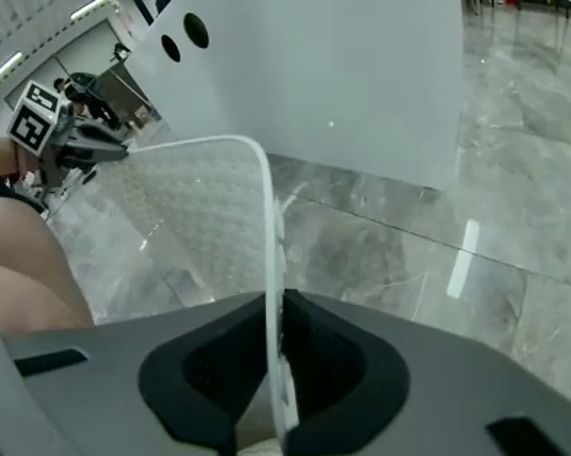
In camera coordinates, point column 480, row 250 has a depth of 341 mm.
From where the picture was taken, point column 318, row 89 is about 398 mm away.
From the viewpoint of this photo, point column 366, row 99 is 356 mm away.
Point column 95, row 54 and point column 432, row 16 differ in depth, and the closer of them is point column 432, row 16.
